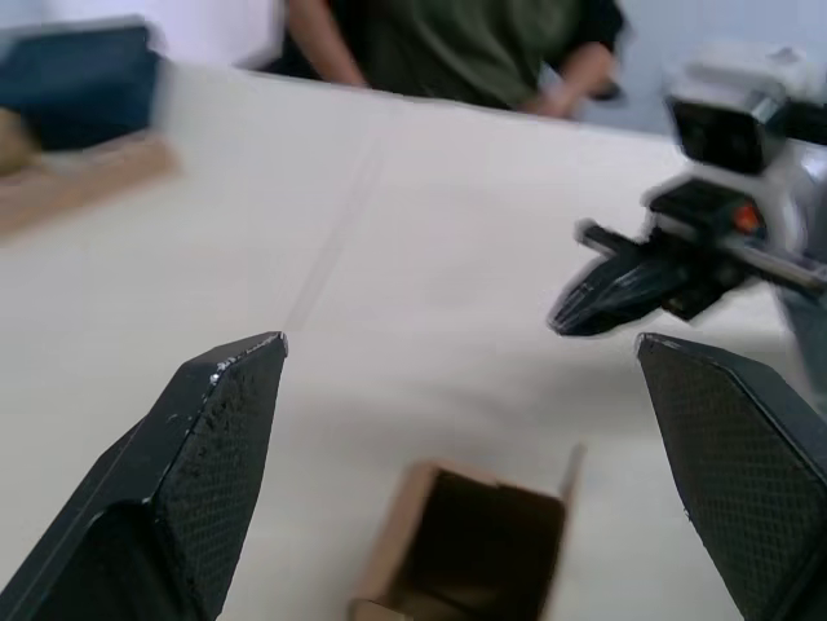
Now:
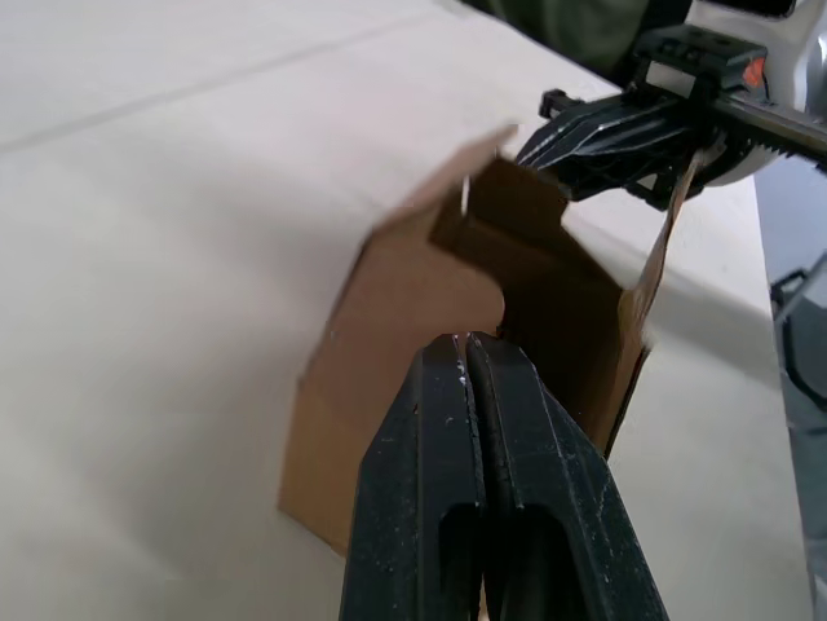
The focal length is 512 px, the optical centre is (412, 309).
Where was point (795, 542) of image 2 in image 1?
out of view
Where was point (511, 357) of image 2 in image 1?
on the gripper
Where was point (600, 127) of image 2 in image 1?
moved
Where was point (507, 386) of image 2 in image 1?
on the gripper
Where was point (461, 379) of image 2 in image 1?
on the gripper
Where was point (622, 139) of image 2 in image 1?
moved
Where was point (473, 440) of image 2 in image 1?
on the gripper
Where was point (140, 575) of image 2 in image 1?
out of view
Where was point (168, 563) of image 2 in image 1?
out of view
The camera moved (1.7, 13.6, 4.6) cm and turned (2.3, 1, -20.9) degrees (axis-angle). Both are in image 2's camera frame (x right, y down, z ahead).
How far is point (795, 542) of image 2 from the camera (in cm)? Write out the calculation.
Same point in image 1: out of view, so can't triangulate
Depth by eye ≈ 22.5 cm
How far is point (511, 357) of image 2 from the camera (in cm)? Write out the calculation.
Same point in image 1: it moves with the camera, so can't triangulate
Depth by eye ≈ 7.8 cm
